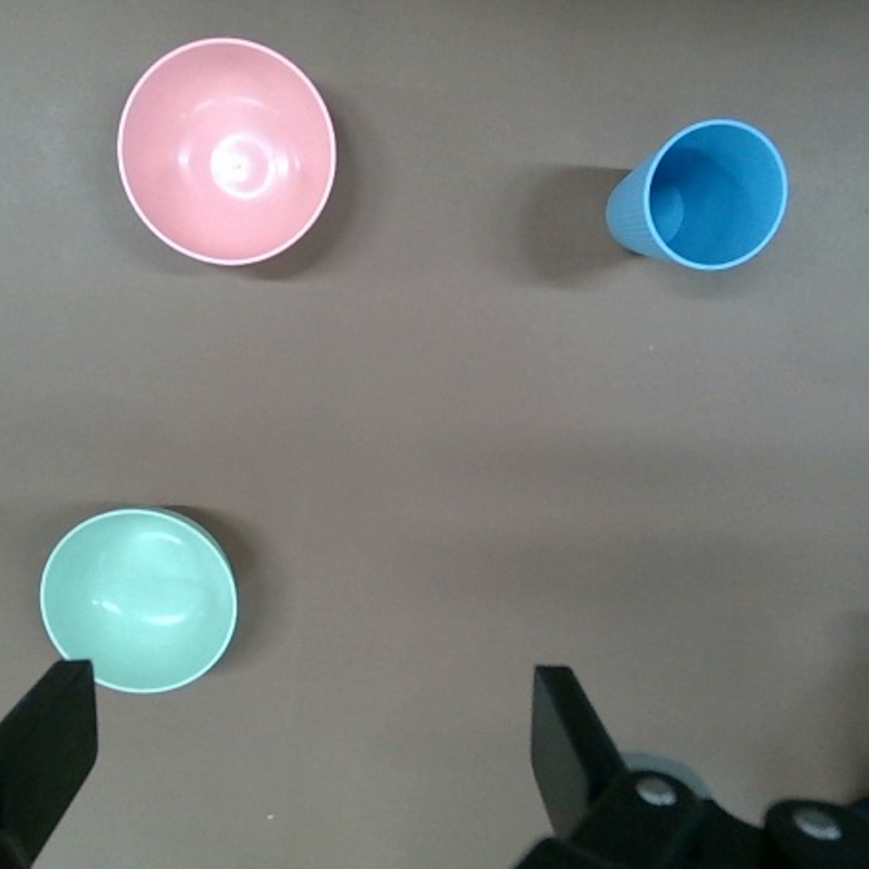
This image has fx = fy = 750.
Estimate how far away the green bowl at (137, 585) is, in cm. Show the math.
Real size: about 13.3 cm
Edge pixels: (41, 601), (235, 601)
Apparent size = 235 - 41 = 194 px
Depth = focal length * real size / apparent size = 750 * 13.3 / 194 = 51.4 cm
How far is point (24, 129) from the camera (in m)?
0.51
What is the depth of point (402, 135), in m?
0.51
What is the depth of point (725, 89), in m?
0.51
